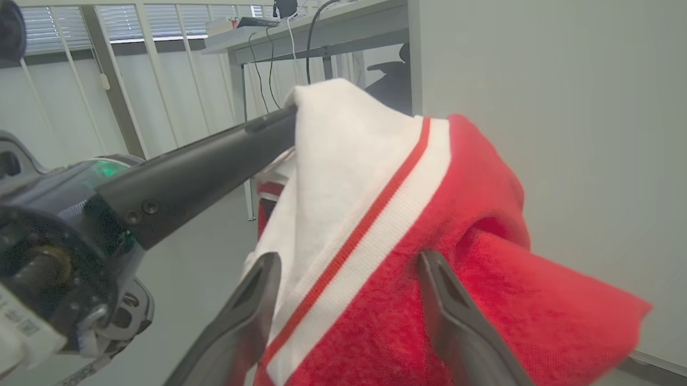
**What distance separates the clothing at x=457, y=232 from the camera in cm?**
10.5

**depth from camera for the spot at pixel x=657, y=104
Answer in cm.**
49.9

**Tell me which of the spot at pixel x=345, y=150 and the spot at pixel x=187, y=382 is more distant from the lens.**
spot at pixel x=345, y=150

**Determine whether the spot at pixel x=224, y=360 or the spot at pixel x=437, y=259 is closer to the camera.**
spot at pixel x=224, y=360

